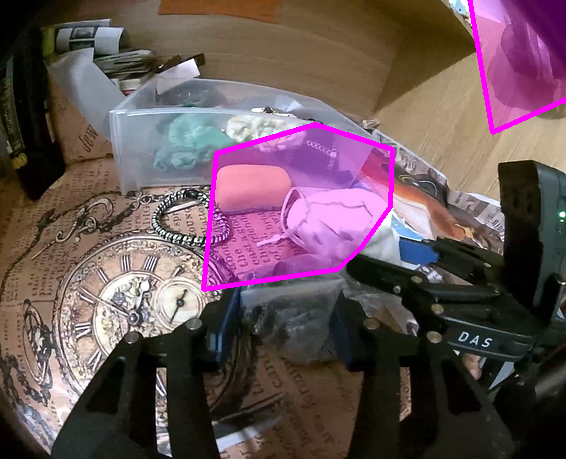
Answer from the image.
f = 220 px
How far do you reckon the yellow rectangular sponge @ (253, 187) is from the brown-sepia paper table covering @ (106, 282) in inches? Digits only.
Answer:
5.0
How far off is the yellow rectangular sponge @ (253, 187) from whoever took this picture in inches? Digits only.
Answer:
6.5
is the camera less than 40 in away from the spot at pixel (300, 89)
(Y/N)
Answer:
Y
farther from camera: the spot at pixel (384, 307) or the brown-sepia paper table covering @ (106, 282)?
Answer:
spot at pixel (384, 307)
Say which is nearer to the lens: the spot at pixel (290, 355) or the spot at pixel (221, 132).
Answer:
spot at pixel (290, 355)
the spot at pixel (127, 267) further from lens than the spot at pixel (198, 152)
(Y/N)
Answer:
N
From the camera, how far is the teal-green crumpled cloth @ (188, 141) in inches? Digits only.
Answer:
5.8
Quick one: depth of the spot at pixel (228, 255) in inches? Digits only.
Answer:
5.8
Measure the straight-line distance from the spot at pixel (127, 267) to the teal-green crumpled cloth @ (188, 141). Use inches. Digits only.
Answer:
4.0
